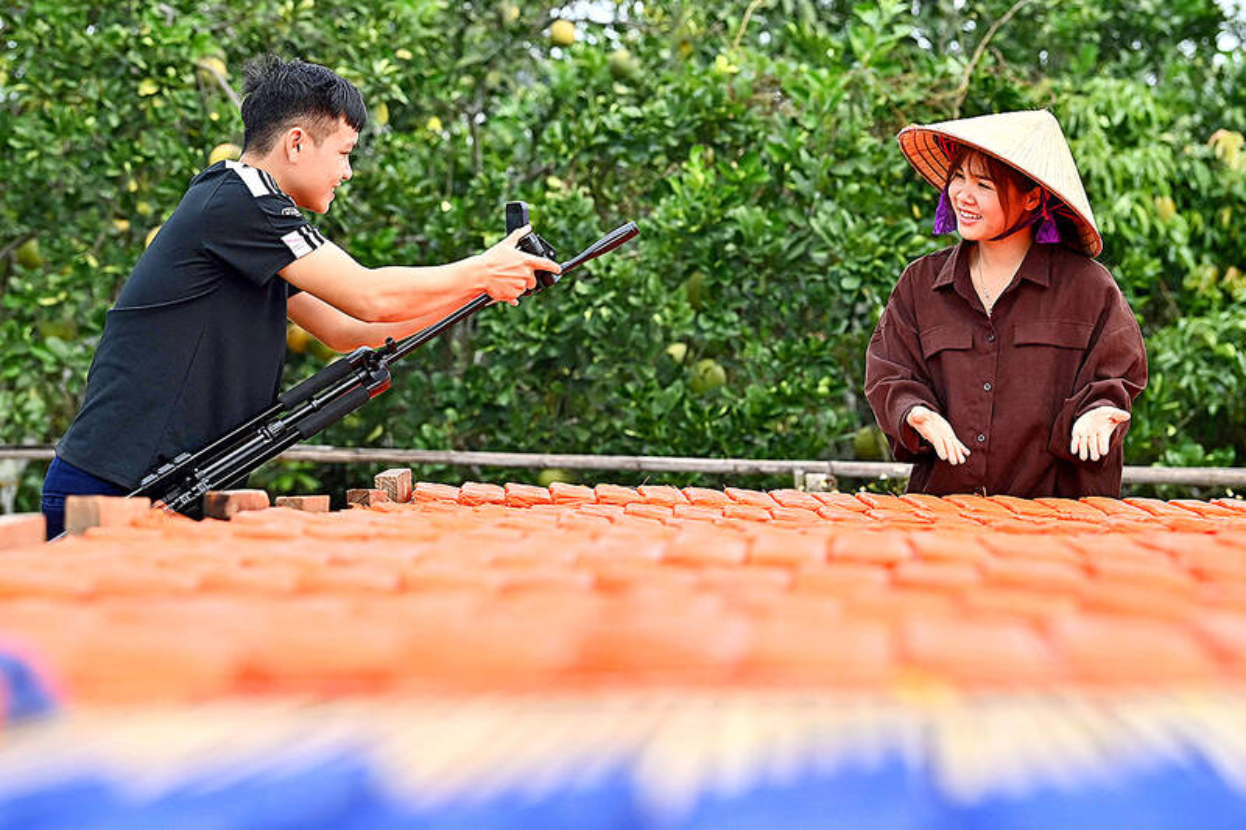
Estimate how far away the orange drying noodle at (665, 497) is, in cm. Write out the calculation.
Opposite edges: (639, 495), (684, 495)
Physical size ≈ 7.9 cm
Size in the image = 684 - 639 = 45 px
Focal length ≈ 3310 px
Distance from the camera = focal length · physical size / size in the image = 3310 · 7.9 / 45 = 581.1 cm
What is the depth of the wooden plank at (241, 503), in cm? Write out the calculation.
Opposite edges: (203, 507), (270, 502)
Physical size ≈ 11.0 cm
Size in the image = √((270 - 203)² + (507 - 502)²) = 67 px
Distance from the camera = focal length · physical size / size in the image = 3310 · 11.0 / 67 = 543.4 cm
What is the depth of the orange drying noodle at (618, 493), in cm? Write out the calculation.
Opposite edges: (594, 493), (642, 497)
Physical size ≈ 8.5 cm
Size in the image = √((642 - 594)² + (497 - 493)²) = 48 px
Distance from the camera = focal length · physical size / size in the image = 3310 · 8.5 / 48 = 586.1 cm
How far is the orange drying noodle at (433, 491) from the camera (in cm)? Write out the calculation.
Opposite edges: (413, 491), (459, 493)
Physical size ≈ 8.2 cm
Size in the image = √((459 - 413)² + (493 - 491)²) = 46 px
Distance from the camera = focal length · physical size / size in the image = 3310 · 8.2 / 46 = 590.0 cm
